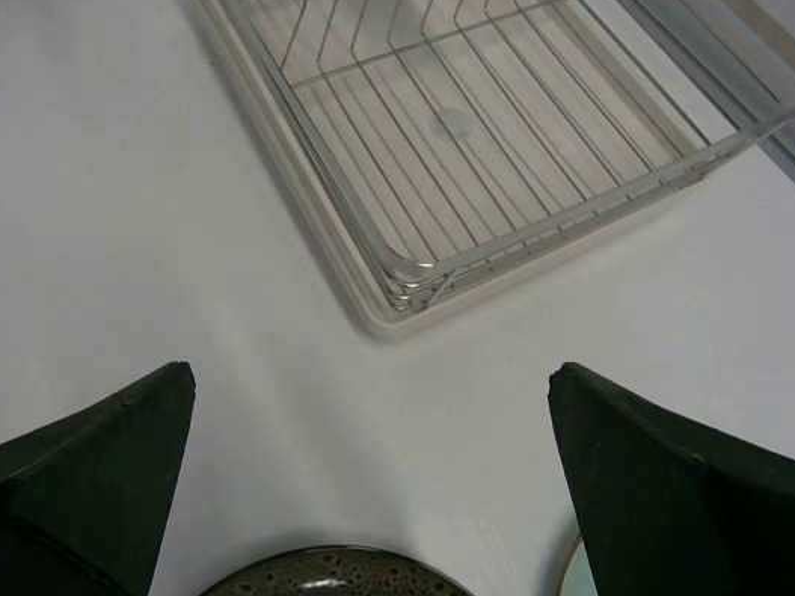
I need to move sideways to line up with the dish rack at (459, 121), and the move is 69 mm right.
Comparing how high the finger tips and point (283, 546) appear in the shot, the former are higher.
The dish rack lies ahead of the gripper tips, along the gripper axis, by 342 mm.
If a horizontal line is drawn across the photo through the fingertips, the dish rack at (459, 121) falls above it.
